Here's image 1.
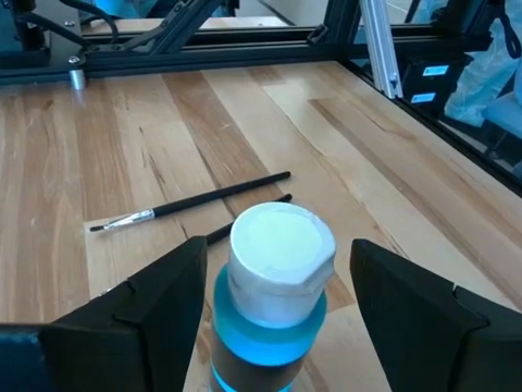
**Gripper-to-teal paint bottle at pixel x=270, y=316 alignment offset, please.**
Left: 0.5 cm and down: 0.1 cm.

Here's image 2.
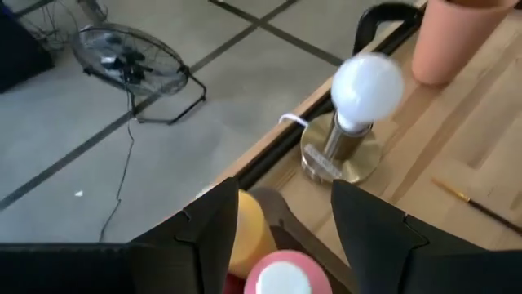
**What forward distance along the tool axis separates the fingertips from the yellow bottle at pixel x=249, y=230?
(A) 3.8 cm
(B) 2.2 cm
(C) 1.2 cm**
A

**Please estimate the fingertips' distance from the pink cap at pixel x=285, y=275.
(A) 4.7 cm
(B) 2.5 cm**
A

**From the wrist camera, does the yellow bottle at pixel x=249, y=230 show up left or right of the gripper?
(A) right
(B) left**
B

